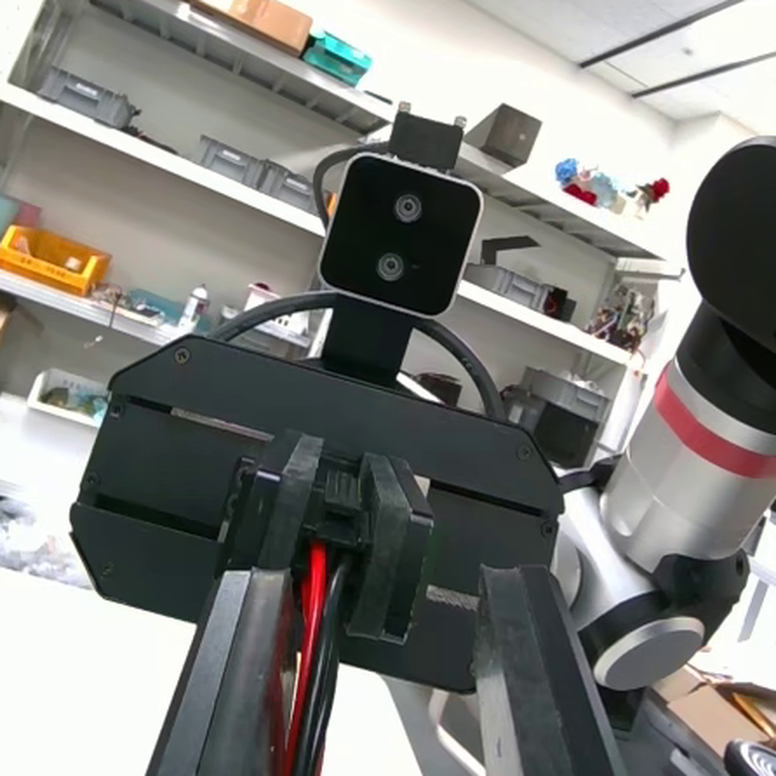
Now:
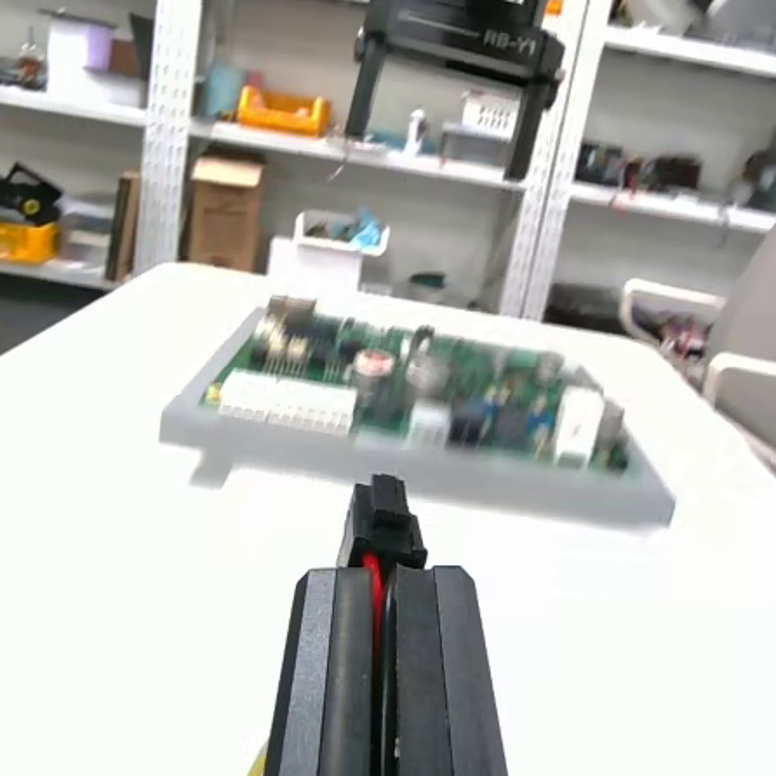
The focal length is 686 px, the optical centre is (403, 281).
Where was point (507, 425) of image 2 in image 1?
out of view
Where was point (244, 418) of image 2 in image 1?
out of view
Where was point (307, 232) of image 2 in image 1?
[43, 395]
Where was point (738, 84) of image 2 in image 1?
[503, 322]
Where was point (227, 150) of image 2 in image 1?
out of view
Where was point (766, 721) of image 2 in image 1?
out of view
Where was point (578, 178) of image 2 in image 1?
hidden
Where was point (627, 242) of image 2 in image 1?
hidden
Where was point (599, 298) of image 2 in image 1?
hidden
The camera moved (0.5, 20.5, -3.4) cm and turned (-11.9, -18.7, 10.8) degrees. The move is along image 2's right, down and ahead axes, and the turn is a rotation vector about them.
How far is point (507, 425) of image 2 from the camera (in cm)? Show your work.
Match in image 1: out of view, so can't triangulate
Depth by eye ~ 27.8 cm
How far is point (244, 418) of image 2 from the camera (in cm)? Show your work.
Match in image 1: out of view, so can't triangulate
Depth by eye ~ 25.5 cm
